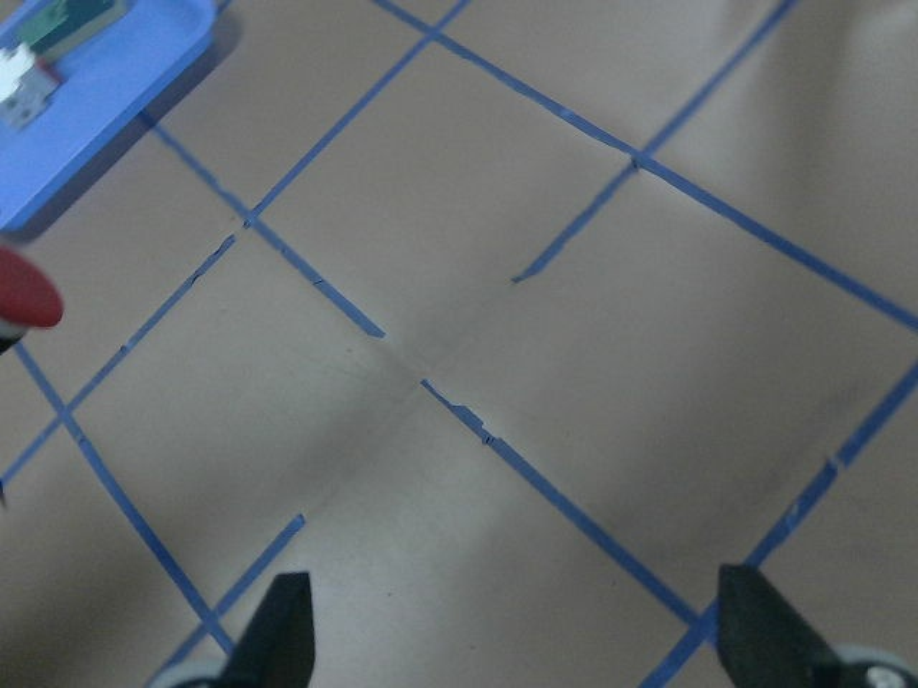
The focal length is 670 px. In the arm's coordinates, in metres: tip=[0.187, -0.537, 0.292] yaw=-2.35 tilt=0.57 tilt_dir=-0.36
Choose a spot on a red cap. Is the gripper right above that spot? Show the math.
Red cap: pixel (27, 293)
Where the gripper would land: (602, 608)
Gap right in the picture ≈ -0.174 m
Gap up in the picture ≈ 0.104 m
Picture right, in the arm's axes = (cos(yaw), sin(yaw)) = (cos(-2.35), sin(-2.35)) = (-0.703, -0.711)
Picture up, in the arm's axes = (-sin(yaw), cos(yaw)) = (0.711, -0.703)
Move = gap right · picture right + gap up · picture up = -0.174 · (-0.703, -0.711) + 0.104 · (0.711, -0.703) = (0.196, 0.051) m
Goal = tip + move = (0.187, -0.537) + (0.196, 0.051) = (0.383, -0.486) m
Length of the move = √(0.196² + 0.051²) = 0.203 m
Lined up (within 0.02 m)? 0.203 ≥ 0.02, so no
